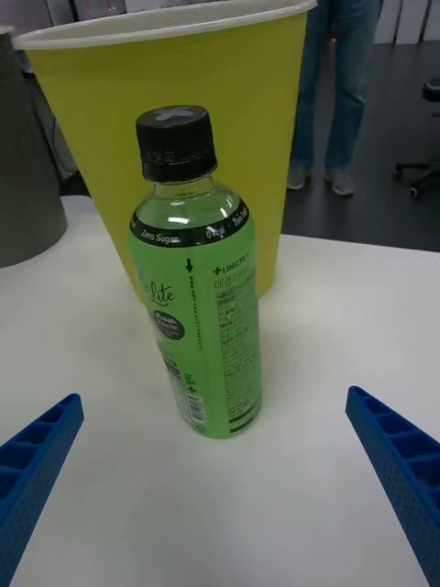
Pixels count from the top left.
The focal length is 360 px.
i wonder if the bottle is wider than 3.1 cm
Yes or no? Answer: Yes.
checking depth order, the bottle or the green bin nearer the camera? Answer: The bottle.
